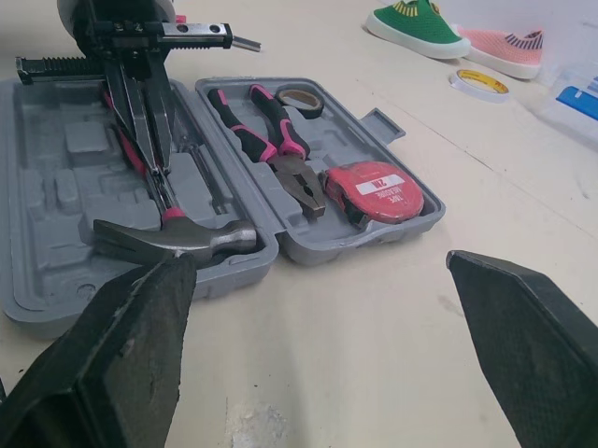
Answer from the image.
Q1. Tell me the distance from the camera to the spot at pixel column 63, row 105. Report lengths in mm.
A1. 256 millimetres

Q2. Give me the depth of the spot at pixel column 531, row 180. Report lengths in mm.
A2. 369 millimetres

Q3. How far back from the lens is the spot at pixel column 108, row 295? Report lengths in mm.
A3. 68 millimetres

